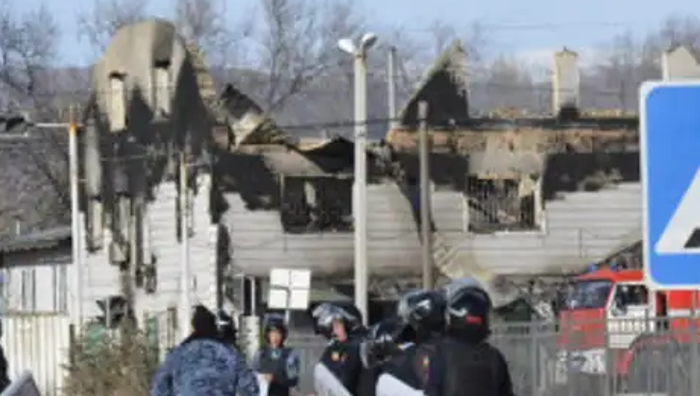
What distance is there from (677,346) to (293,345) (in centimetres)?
1904

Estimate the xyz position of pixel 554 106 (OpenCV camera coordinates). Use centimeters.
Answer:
(517, -230, 5757)

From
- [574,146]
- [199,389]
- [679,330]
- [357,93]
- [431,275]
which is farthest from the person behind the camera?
[574,146]

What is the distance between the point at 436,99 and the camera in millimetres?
55865

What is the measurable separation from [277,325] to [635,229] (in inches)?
1318

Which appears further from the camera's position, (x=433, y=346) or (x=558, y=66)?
(x=558, y=66)

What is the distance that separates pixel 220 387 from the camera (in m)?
17.5

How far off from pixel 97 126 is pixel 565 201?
13640 millimetres

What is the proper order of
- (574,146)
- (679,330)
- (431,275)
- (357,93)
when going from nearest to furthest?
1. (679,330)
2. (357,93)
3. (431,275)
4. (574,146)

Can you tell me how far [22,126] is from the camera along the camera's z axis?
162 ft

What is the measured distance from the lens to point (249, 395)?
1750 centimetres

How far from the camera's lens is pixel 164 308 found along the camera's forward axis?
56.9 meters

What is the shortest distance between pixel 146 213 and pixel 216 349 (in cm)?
4131

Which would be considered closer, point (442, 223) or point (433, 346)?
point (433, 346)

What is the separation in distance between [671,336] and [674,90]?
57.9 ft

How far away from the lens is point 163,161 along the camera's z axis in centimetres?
5749

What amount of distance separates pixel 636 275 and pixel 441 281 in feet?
55.3

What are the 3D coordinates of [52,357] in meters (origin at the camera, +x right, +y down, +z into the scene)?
(-7.37, 3.95, 56.75)

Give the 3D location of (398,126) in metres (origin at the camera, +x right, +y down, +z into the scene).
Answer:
(1.17, -1.72, 55.09)

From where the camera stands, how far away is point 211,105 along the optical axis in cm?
5464

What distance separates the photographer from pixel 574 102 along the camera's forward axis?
57560 millimetres

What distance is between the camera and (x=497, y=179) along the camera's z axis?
5727 centimetres

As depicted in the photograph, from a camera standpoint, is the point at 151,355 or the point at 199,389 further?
the point at 151,355
